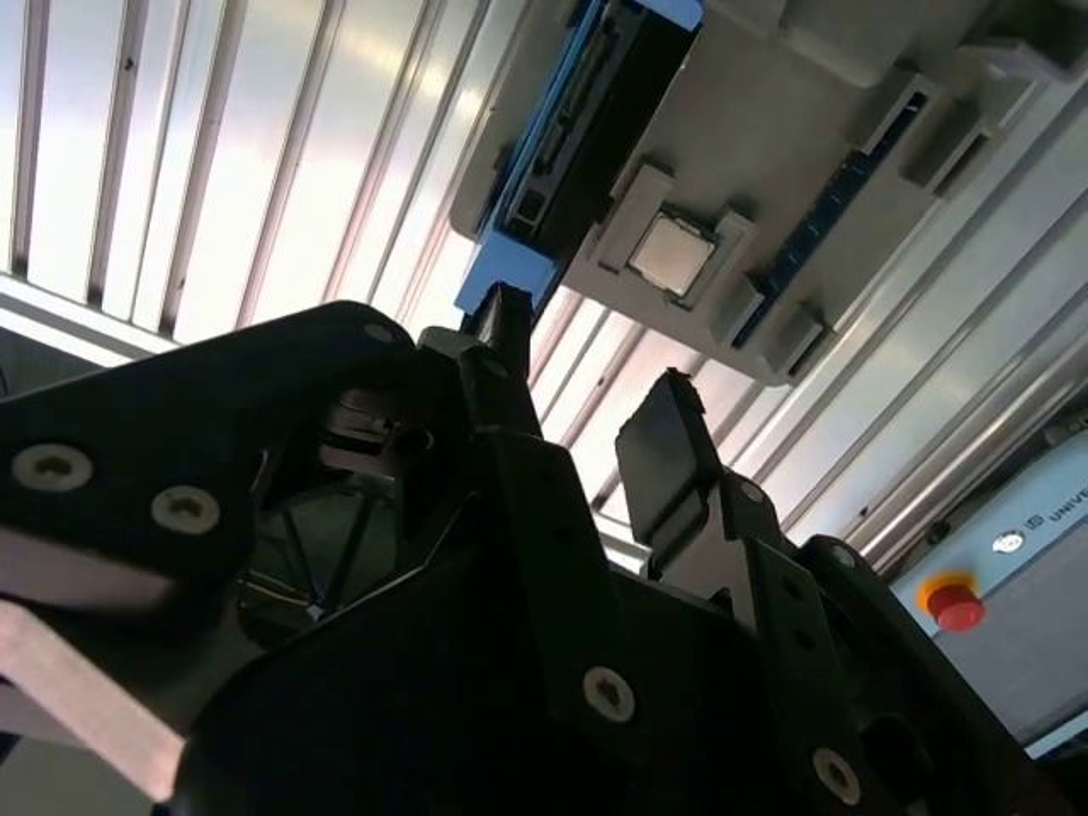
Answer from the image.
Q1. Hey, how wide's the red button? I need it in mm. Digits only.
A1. 30

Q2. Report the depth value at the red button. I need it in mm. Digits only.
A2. 398

